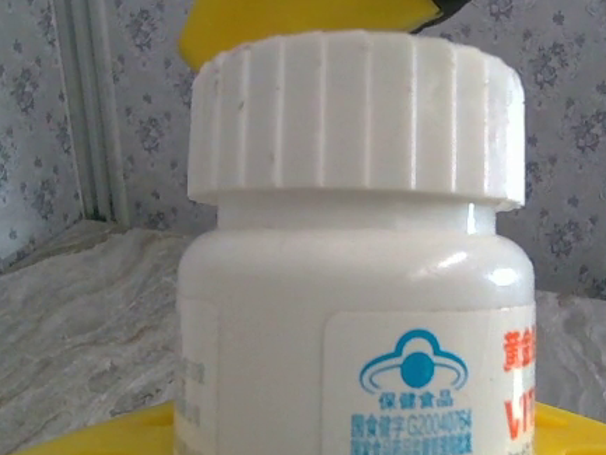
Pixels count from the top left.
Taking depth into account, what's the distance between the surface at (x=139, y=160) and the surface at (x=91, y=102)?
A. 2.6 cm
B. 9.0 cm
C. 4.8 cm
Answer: B. 9.0 cm
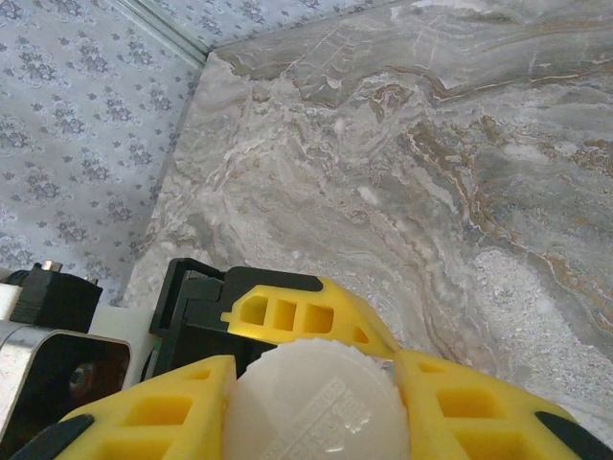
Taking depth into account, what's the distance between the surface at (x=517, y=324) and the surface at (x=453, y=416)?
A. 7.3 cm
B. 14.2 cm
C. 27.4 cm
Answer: C. 27.4 cm
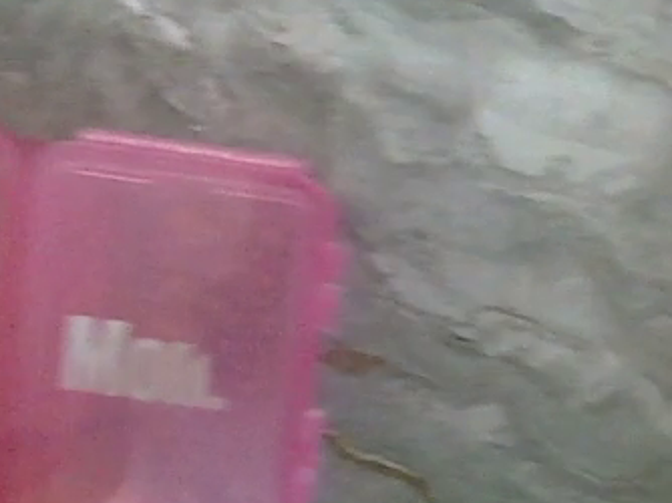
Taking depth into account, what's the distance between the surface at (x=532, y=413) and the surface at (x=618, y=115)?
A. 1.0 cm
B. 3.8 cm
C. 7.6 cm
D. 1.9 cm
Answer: B. 3.8 cm
